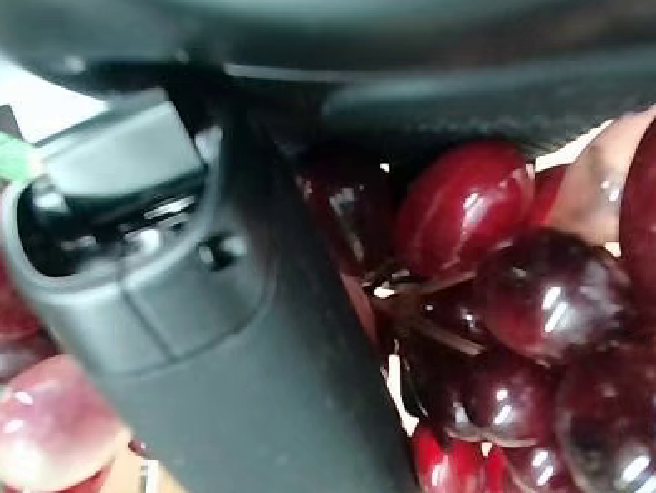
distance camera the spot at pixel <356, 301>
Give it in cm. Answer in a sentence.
Relative to the camera, the spot at pixel <356, 301> sits at a depth of 8.8 cm.
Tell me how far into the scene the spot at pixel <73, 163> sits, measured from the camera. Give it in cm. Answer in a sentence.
The distance from the camera to the spot at pixel <73, 163> is 5.5 cm.
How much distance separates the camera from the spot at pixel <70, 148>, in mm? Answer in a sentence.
The range from the camera to the spot at pixel <70, 148> is 55 mm.
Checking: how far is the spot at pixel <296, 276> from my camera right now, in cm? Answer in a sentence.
Looking through the camera, the spot at pixel <296, 276> is about 5.9 cm away.
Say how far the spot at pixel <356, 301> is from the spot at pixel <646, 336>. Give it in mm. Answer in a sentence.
Taking depth into account, the spot at pixel <356, 301> and the spot at pixel <646, 336> are 47 mm apart.
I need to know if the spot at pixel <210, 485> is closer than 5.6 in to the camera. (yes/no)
yes
